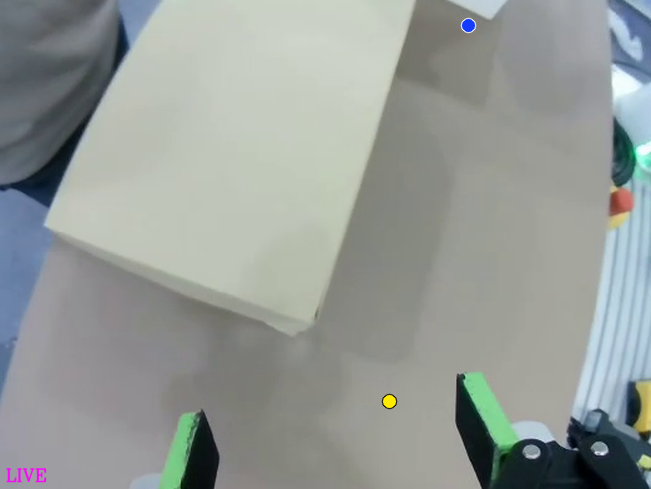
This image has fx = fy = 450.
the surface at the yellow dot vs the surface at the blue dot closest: the surface at the yellow dot
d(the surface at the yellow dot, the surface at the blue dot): 48 cm
